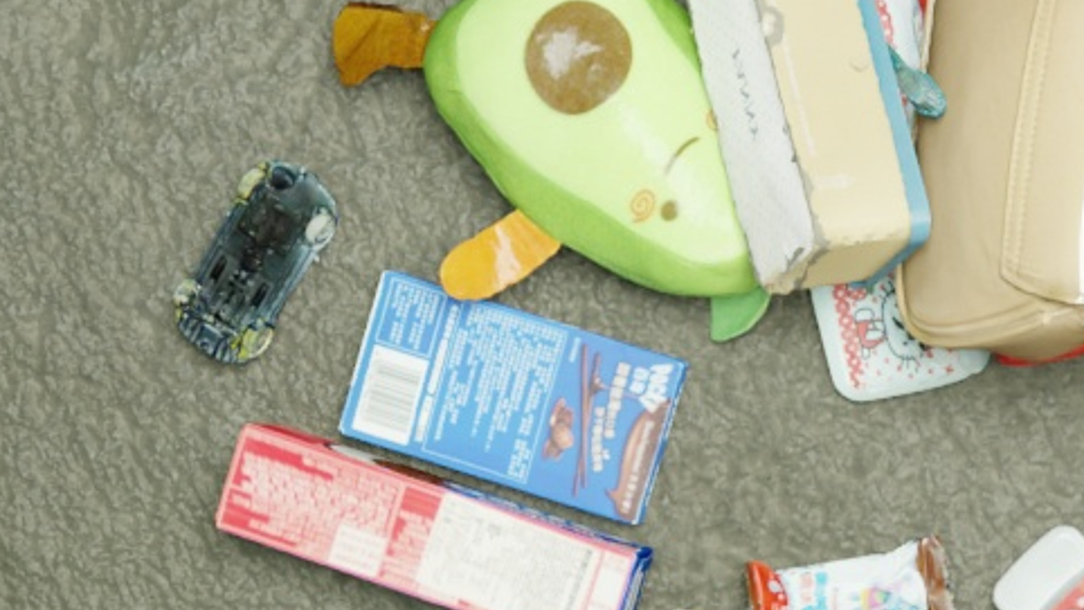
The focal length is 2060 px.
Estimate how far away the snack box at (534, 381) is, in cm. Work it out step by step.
Edge pixels: (360, 351), (665, 445)
Actual size ~ 15.8 cm
Apparent size = sqrt((665 - 360)**2 + (445 - 351)**2) = 319 px
Depth = focal length * actual size / apparent size = 2060 * 15.8 / 319 = 102.0 cm
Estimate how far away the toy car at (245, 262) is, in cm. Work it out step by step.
Edge pixels: (310, 172), (202, 353)
Actual size ~ 10.5 cm
Apparent size = sqrt((310 - 202)**2 + (353 - 172)**2) = 211 px
Depth = focal length * actual size / apparent size = 2060 * 10.5 / 211 = 102.5 cm
